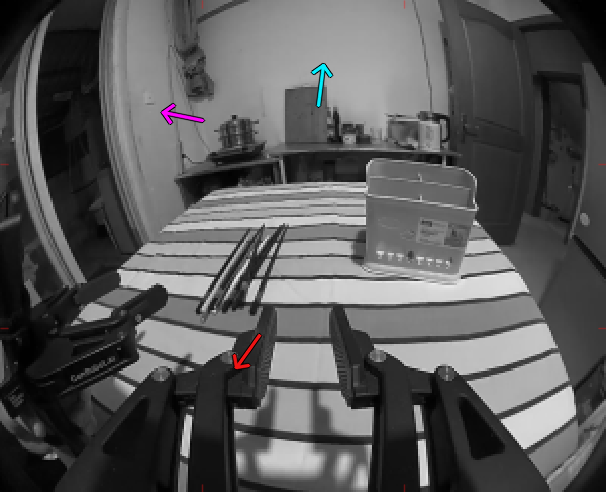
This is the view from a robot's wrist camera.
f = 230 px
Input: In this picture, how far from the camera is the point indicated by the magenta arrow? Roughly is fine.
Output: 1126 millimeters.
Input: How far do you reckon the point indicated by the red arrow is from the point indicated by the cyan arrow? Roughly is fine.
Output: 1857 millimeters.
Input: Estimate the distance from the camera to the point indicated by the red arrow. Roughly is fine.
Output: 72 millimeters.
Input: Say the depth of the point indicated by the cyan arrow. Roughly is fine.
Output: 1276 millimeters.
